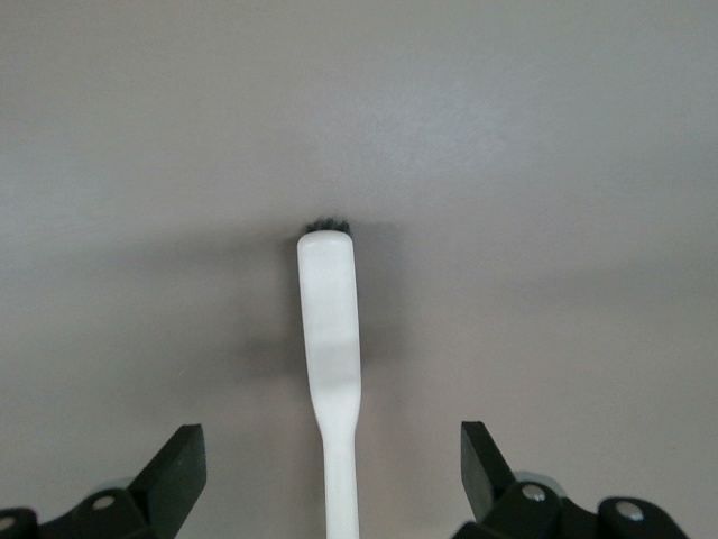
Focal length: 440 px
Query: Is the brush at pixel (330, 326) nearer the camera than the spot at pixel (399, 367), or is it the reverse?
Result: brush at pixel (330, 326)
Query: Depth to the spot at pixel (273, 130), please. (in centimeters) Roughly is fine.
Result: 32
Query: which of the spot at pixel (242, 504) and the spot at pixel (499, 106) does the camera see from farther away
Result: spot at pixel (242, 504)
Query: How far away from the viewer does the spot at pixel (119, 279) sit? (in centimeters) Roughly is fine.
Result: 34
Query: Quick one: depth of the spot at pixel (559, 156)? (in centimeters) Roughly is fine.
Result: 33
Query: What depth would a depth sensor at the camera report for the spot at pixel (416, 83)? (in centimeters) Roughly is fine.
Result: 31
